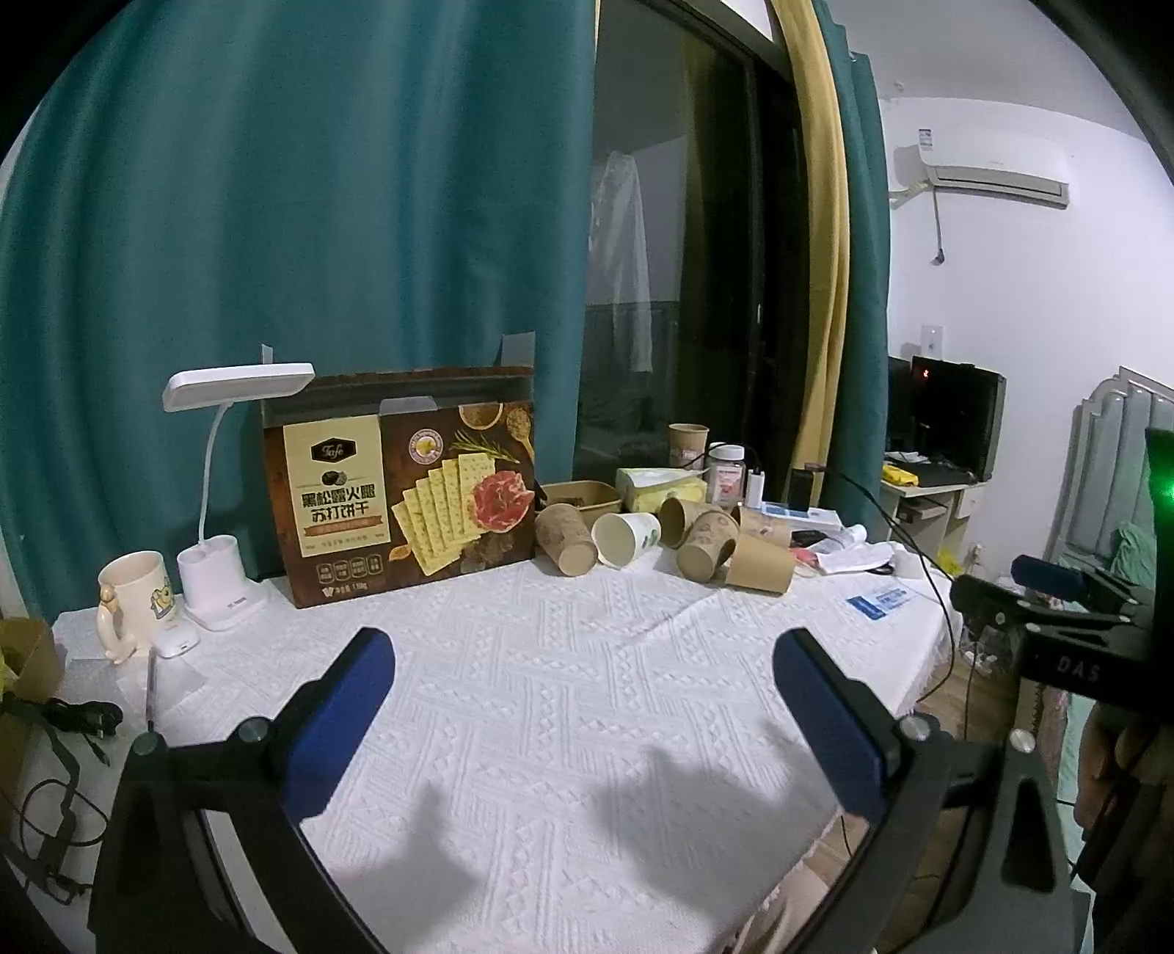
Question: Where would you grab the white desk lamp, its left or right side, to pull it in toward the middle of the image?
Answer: Right.

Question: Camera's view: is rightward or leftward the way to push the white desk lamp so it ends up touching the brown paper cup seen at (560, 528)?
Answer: Rightward.

